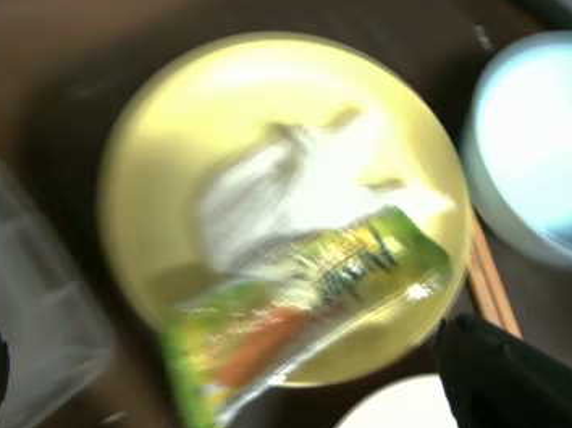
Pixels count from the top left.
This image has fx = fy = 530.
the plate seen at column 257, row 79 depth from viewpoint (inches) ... 12.0
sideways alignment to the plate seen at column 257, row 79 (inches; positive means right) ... +0.9
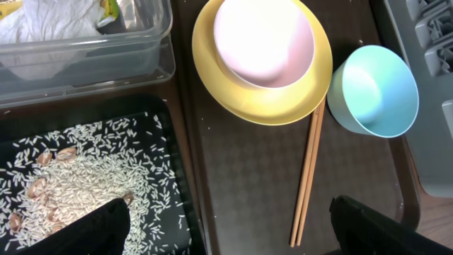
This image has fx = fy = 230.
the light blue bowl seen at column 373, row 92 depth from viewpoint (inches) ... 13.1
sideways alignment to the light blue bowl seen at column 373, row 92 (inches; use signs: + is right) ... +8.3
